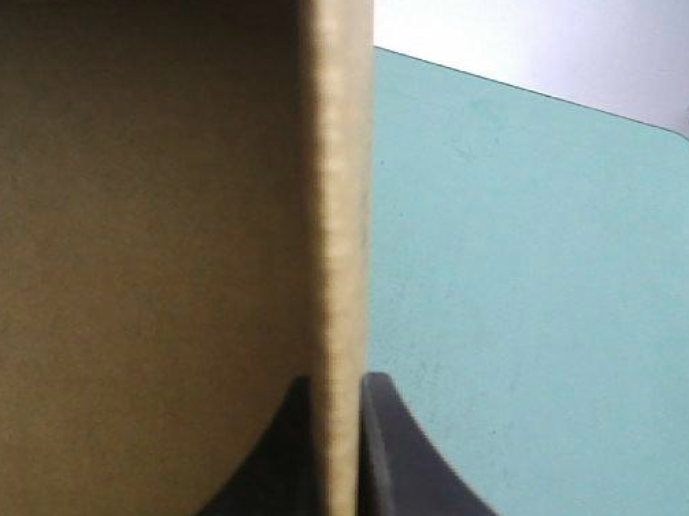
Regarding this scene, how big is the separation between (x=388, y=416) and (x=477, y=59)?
78.39 inches

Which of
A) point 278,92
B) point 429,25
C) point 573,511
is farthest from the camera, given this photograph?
point 429,25

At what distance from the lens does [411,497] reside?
3.18 inches

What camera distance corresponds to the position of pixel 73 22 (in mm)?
166

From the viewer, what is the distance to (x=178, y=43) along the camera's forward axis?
16.4 centimetres

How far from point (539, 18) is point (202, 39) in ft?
7.034

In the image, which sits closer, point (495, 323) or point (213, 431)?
point (213, 431)

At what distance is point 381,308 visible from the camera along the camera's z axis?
542mm

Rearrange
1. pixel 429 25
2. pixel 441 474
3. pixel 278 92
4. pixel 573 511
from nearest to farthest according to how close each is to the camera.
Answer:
pixel 441 474
pixel 278 92
pixel 573 511
pixel 429 25

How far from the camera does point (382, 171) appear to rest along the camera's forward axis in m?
0.607

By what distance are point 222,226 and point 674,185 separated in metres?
0.611

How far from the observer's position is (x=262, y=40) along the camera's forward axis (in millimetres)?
162

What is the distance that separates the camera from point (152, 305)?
173mm

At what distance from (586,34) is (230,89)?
85.98 inches

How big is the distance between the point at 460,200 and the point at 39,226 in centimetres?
47.5

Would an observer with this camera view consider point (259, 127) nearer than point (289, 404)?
No

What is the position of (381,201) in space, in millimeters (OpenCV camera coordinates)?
(32, -49, 592)

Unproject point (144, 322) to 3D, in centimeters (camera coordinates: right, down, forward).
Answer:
(-5.2, 1.7, 17.4)

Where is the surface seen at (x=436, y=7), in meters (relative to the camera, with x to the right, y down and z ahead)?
(0.275, -0.753, 2.032)

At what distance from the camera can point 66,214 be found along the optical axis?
0.565 ft

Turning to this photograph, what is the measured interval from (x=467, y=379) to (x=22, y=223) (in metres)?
0.408

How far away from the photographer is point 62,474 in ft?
0.597

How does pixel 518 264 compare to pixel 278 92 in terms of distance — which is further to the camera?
pixel 518 264
